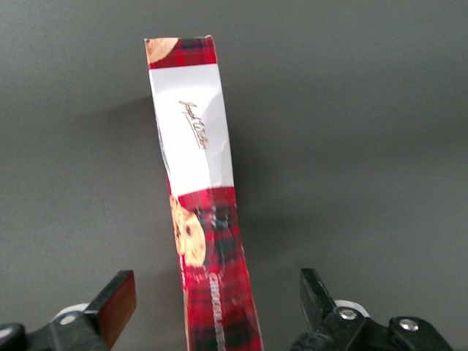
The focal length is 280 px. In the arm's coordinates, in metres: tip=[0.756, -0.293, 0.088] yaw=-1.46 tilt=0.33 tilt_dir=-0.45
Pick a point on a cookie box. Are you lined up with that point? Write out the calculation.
Cookie box: pixel (208, 241)
Going straight down, the gripper lands at: (215, 270)
Error right in the image ≈ -0.004 m
Error up in the image ≈ 0.018 m
Image right, in the arm's axes = (cos(yaw), sin(yaw)) = (cos(-1.46), sin(-1.46)) = (0.111, -0.994)
Image up, in the arm's axes = (-sin(yaw), cos(yaw)) = (0.994, 0.111)
Move = error right * image right + error up * image up = -0.004 * (0.111, -0.994) + 0.018 * (0.994, 0.111) = (0.017, 0.006) m
Goal = tip + move = (0.756, -0.293) + (0.017, 0.006) = (0.773, -0.287) m
Distance to move = sqrt(0.017^2 + 0.006^2) = 0.018 m
Lined up (within 0.02 m)? 0.018 < 0.02, so yes
